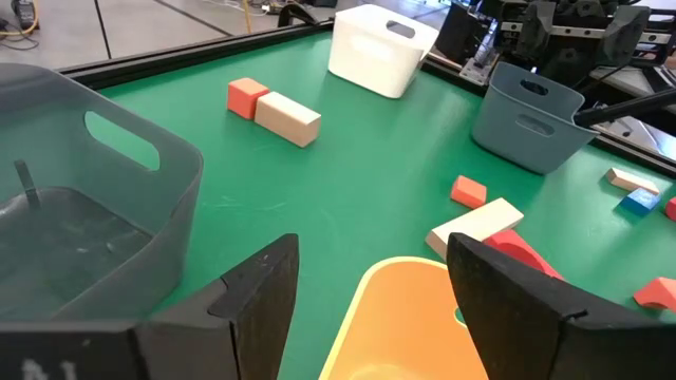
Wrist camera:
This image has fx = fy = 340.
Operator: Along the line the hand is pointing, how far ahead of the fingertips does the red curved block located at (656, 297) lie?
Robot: Around 6 in forward.
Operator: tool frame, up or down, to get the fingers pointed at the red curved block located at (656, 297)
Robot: Go down.
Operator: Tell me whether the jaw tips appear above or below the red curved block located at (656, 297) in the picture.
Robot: The jaw tips appear above the red curved block located at (656, 297) in the picture.
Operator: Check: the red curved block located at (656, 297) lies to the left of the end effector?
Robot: No
